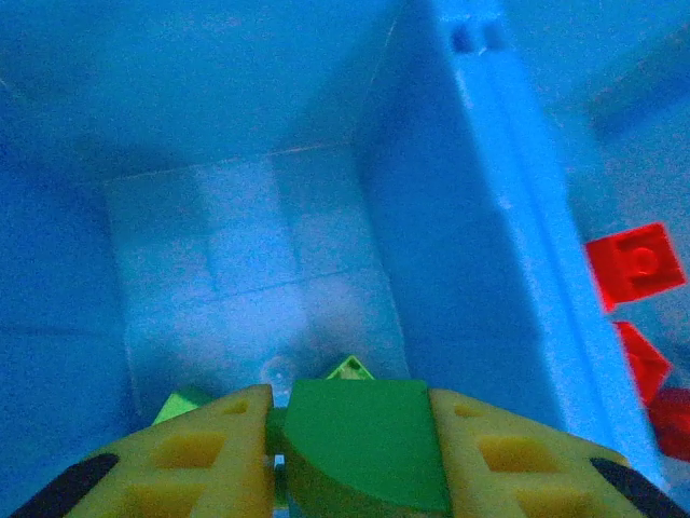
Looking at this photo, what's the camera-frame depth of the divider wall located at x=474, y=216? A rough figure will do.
around 13 centimeters

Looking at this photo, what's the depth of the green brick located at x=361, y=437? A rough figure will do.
around 7 centimeters

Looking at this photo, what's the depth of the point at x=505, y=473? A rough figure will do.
around 6 centimeters

